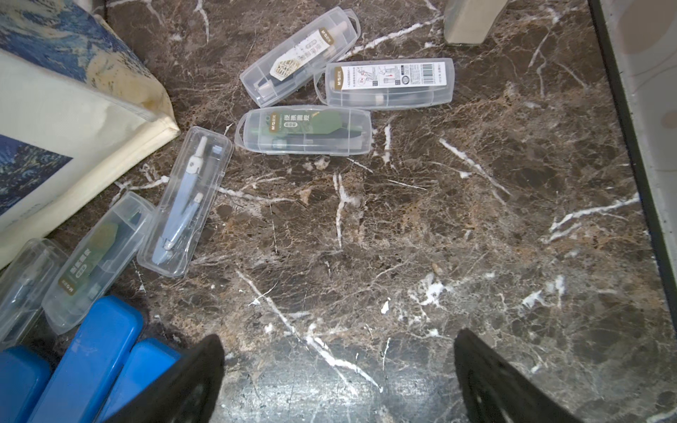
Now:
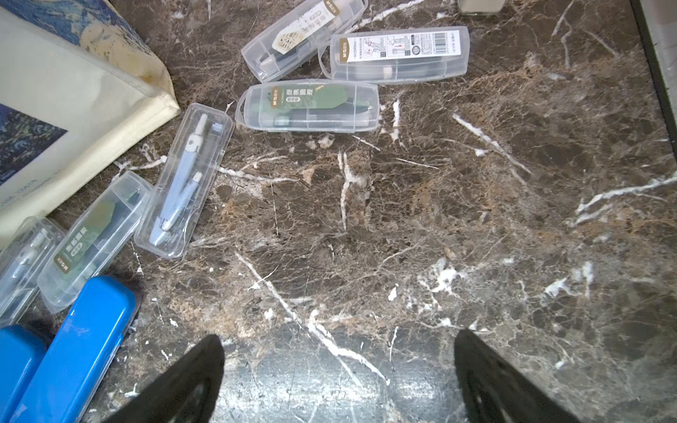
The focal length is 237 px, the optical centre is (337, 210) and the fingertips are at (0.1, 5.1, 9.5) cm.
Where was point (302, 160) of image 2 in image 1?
[299, 181]
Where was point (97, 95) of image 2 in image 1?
[103, 124]
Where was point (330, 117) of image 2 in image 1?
[326, 141]
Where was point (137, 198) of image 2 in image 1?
[139, 218]
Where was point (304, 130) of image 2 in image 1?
[301, 153]
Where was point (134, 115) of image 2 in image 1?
[136, 137]
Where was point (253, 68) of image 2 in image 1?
[251, 92]
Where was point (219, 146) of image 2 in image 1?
[220, 168]
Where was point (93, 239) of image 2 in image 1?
[97, 260]
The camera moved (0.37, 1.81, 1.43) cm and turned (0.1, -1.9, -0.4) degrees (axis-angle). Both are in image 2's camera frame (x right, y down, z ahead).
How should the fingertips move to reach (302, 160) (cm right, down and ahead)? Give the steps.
Same point in image 1: (299, 181)
Lens distortion: small
Corrected for the turn = (299, 181) rotated by (-0.1, 1.9, 0.4) degrees = (307, 181)
Disparity in y = 181 - 160 = 21 px
Pixels from centre = 181 - 210 = -29 px
Depth = (focal length · move down - pixels from centre · move ahead) / disparity = (237 · 1.81 - (-29) · 1.43) / 21 = (428.97 - (-41.47)) / 21 = 470.44 / 21 = 22.4 cm
Right of the camera ≈ -3.3 cm
Down from the camera ≈ -4.4 cm
Offset = (right, down, depth) - fingertips = (-3.3, -4.4, 22.4) - (0.1, 5.1, 9.5) = (-3.4, -9.5, 12.9) cm
Between the fingers? no
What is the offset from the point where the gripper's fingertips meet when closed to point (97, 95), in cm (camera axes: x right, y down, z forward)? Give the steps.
Same point in image 1: (103, 124)
Lens distortion: small
Corrected for the turn = (103, 124) rotated by (-0.1, 1.9, 0.4) degrees = (119, 126)
Disparity in y = 126 - 95 = 31 px
Pixels from centre = 126 - 210 = -84 px
Depth = (focal length · move down - pixels from centre · move ahead) / disparity = (237 · 1.81 - (-84) · 1.43) / 31 = (428.97 - (-120.12)) / 31 = 549.09 / 31 = 17.7 cm
Right of the camera ≈ -18.0 cm
Down from the camera ≈ -8.0 cm
Offset = (right, down, depth) - fingertips = (-18.0, -8.0, 17.7) - (0.1, 5.1, 9.5) = (-18.1, -13.1, 8.2) cm
Between the fingers? no
